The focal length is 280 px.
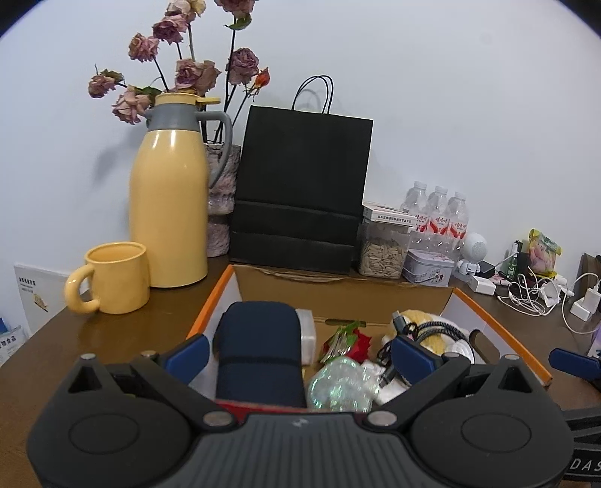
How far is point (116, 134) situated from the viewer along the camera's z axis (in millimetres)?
555

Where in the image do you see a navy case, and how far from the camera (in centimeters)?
(259, 353), 21.7 centimeters

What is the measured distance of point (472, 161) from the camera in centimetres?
60.9

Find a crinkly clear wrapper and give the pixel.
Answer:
(340, 387)

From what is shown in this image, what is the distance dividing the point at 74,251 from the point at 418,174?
3.331 ft

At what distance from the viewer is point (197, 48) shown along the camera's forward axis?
491 millimetres

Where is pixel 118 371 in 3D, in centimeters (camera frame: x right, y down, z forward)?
(-6.5, 3.6, 7.9)

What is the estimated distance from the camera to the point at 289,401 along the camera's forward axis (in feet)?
0.609

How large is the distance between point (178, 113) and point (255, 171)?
20.3cm

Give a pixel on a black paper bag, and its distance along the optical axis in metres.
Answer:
(301, 188), 0.530 metres

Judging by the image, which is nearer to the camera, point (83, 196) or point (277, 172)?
point (277, 172)

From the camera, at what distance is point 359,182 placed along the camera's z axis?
0.520 metres

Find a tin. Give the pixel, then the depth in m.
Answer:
[428,267], 0.564 m

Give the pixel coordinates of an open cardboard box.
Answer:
[338,289]

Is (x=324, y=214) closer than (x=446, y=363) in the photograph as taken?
No

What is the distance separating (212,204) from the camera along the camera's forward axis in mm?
518

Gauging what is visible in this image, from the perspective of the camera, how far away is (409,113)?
570 millimetres

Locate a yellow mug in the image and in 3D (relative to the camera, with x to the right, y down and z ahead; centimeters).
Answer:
(113, 278), at (-24.0, 1.0, 29.8)

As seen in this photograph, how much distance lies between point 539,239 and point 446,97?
1.765 ft

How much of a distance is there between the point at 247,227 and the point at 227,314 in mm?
331

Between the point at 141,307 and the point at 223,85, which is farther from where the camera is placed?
the point at 223,85

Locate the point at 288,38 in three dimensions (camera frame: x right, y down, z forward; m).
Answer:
(-0.031, -0.560, 0.497)

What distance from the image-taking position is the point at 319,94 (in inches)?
21.87
